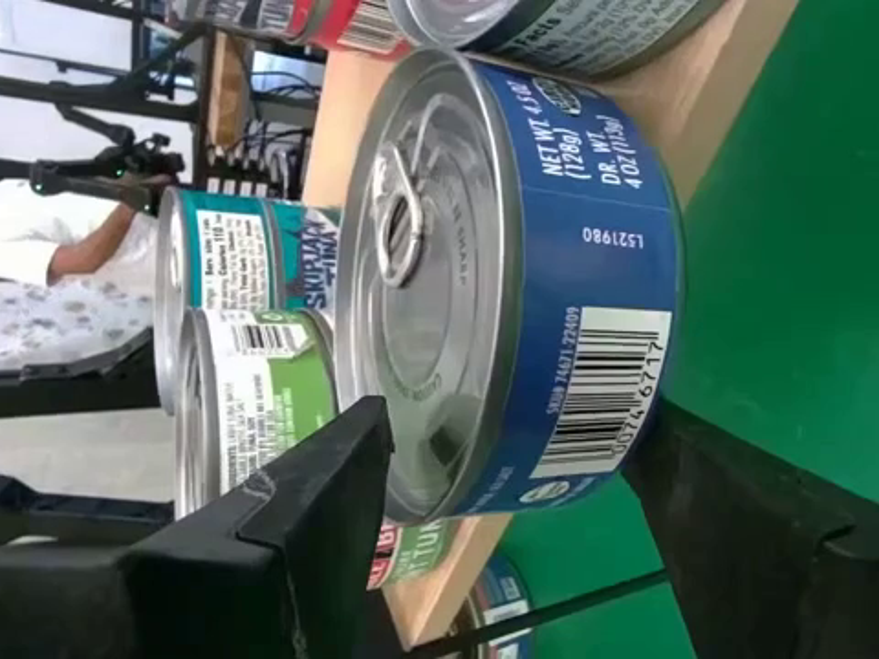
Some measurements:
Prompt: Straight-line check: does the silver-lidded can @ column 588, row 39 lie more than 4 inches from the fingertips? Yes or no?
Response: No.

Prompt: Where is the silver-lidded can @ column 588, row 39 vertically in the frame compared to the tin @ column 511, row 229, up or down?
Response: up

